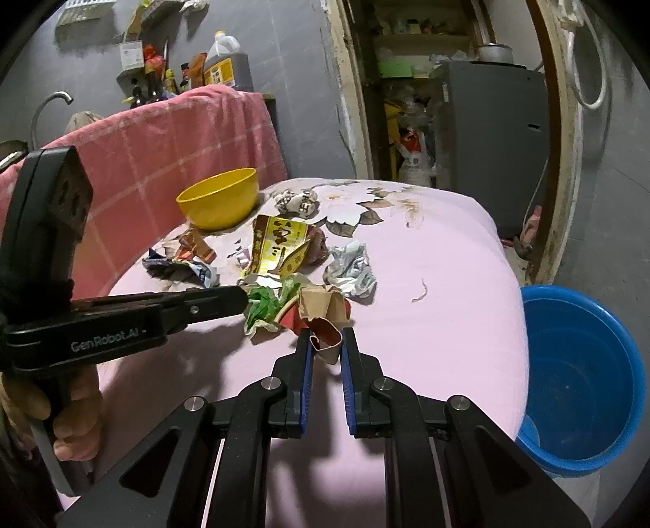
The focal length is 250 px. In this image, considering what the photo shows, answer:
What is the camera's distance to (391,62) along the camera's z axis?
121.6 centimetres

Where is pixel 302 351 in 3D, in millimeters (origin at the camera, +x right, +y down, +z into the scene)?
(-8, 33, 98)

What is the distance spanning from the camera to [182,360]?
0.493 ft

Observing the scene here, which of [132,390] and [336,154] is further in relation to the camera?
[336,154]

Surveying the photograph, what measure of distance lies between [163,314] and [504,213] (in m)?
1.261

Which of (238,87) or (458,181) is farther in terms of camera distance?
(458,181)

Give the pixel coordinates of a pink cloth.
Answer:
(163, 138)

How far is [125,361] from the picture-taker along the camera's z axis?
6.05 inches

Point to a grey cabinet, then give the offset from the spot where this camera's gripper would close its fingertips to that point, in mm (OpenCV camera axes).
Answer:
(488, 142), offset (683, -565, 634)

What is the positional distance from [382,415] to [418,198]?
0.874 ft

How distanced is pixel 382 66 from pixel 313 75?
116.3 centimetres

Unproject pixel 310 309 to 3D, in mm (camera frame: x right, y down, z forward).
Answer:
(-6, 20, 131)

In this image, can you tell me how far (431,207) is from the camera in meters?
0.254

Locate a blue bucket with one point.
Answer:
(577,378)

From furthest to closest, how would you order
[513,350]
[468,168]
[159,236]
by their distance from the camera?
[468,168] → [159,236] → [513,350]

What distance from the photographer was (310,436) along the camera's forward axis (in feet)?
0.337

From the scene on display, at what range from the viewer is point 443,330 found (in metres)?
0.135

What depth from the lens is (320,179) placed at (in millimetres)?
398

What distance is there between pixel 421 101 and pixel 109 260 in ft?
5.392

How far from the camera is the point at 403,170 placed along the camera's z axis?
1443mm
